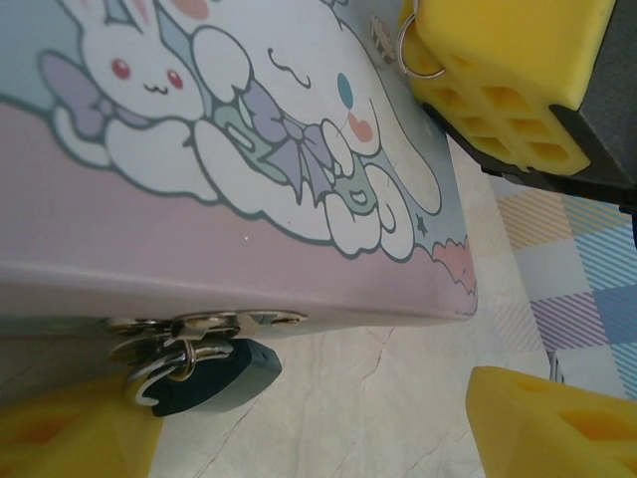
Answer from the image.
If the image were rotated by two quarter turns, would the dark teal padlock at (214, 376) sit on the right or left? right
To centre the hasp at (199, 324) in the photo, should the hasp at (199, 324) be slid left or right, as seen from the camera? right
